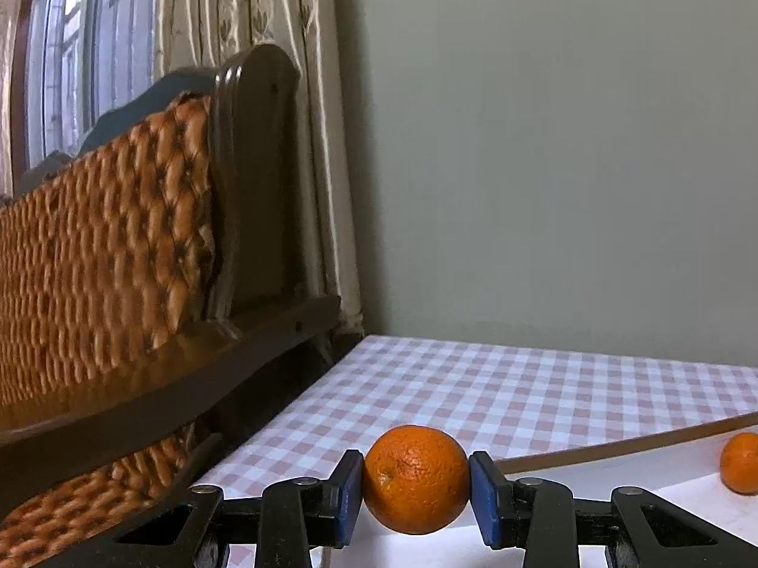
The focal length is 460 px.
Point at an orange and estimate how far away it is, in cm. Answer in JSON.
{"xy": [415, 471], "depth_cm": 13.4}
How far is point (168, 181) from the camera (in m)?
0.46
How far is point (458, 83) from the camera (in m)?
0.48
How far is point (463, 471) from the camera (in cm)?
13.9
